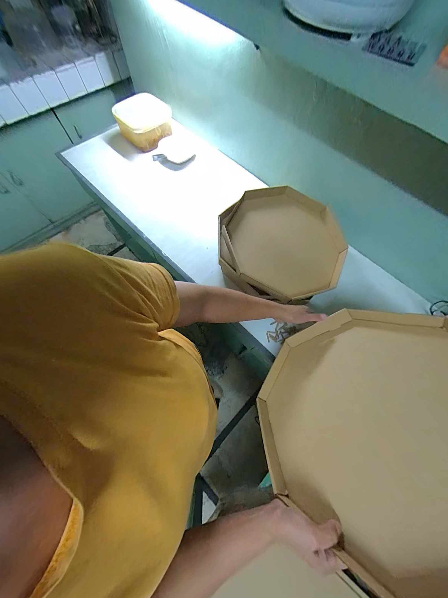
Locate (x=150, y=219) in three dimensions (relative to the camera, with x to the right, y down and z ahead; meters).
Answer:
(-0.460, -0.497, 1.266)

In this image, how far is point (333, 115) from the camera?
60.2 centimetres

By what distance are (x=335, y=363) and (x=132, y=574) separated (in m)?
0.471

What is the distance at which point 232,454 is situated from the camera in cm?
107.6

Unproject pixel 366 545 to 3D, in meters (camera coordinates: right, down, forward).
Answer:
(0.203, 0.352, 0.288)

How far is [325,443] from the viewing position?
405 mm

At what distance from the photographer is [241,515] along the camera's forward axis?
0.326 meters

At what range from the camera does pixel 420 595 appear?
24.2cm

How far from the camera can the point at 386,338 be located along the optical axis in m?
0.440

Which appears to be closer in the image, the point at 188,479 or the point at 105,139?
the point at 188,479

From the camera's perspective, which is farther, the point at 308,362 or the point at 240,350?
the point at 240,350

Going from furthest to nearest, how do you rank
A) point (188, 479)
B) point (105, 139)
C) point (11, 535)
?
1. point (105, 139)
2. point (188, 479)
3. point (11, 535)

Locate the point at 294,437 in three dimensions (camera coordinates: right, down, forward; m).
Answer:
(0.153, 0.298, 0.434)

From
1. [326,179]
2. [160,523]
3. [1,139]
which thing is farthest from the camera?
[1,139]

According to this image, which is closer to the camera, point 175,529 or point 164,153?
point 175,529

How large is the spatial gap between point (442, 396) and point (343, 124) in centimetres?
74.8

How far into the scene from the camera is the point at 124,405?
0.579ft

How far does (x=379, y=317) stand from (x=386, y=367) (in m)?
0.108

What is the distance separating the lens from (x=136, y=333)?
19.4cm

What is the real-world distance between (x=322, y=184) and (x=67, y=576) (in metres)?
1.060

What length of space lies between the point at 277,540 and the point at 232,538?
0.066 m

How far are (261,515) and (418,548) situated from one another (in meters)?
0.204

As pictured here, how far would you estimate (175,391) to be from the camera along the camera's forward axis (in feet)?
0.735
